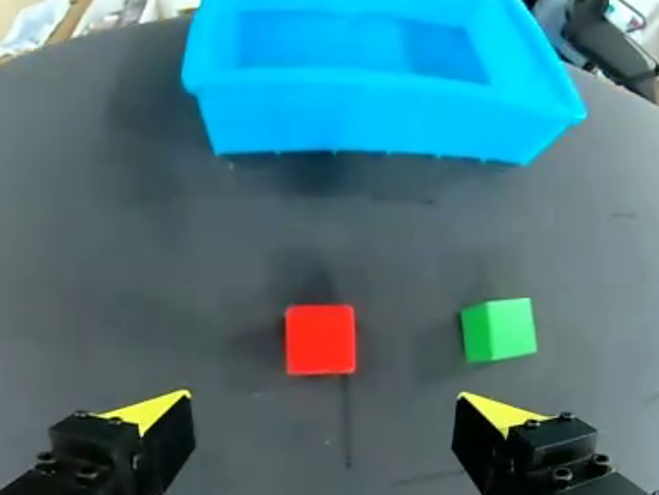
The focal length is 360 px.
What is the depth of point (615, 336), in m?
0.20
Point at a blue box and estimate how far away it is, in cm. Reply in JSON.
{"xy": [368, 129], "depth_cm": 19.3}
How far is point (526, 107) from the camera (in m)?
0.16
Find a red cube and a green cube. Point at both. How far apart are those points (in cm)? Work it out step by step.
Red cube: at (320, 339), depth ≈ 15.6 cm
Green cube: at (498, 331), depth ≈ 16.6 cm
Offset in the image plane ≈ 9.0 cm
Depth offset = 16.6 − 15.6 = 1.0 cm
Distance = √(offset in the image plane² + depth offset²) = √(9.0² + 1.0²) = 9.1 cm
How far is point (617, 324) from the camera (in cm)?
20.6
